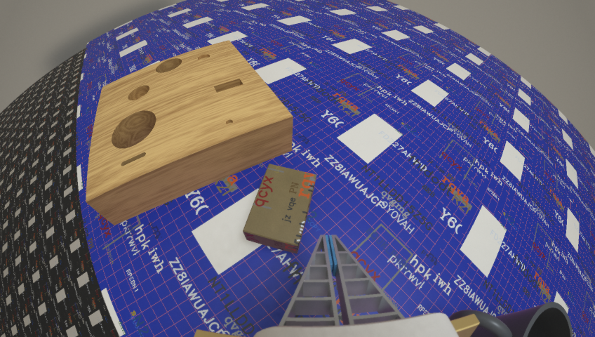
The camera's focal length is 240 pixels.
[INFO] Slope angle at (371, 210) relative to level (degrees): 0 degrees
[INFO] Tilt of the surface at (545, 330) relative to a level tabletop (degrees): 90 degrees
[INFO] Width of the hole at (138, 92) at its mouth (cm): 3 centimetres
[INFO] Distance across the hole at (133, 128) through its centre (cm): 5 centimetres
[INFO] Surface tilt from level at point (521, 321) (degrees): 90 degrees
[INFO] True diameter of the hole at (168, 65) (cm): 4 centimetres
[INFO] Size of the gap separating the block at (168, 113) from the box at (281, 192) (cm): 2 centimetres
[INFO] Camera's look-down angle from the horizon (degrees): 54 degrees
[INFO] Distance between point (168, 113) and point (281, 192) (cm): 14 centimetres
